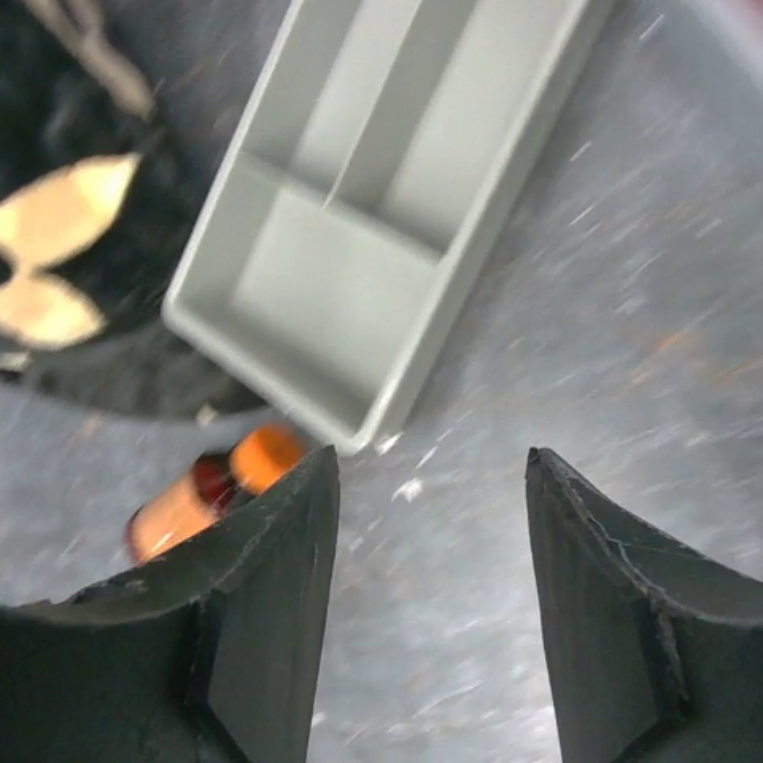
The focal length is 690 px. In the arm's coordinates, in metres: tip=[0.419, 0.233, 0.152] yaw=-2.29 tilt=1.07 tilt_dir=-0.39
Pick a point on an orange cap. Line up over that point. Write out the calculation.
Orange cap: at (266, 453)
Going straight down, the gripper lands at: (615, 453)
Gap right in the picture ~ -0.155 m
Gap up in the picture ~ -0.001 m
Picture right, in the arm's axes = (cos(yaw), sin(yaw)) = (cos(-2.29), sin(-2.29)) = (-0.659, -0.752)
Picture up, in the arm's axes = (-sin(yaw), cos(yaw)) = (0.752, -0.659)
Move = gap right * picture right + gap up * picture up = -0.155 * (-0.659, -0.752) + (-0.001) * (0.752, -0.659) = (0.101, 0.117) m
Goal = tip + move = (0.419, 0.233) + (0.101, 0.117) = (0.520, 0.350) m
Distance to move = sqrt(0.101**2 + 0.117**2) = 0.155 m
Lined up already (within 0.02 m)? 0.155 >= 0.02, so no
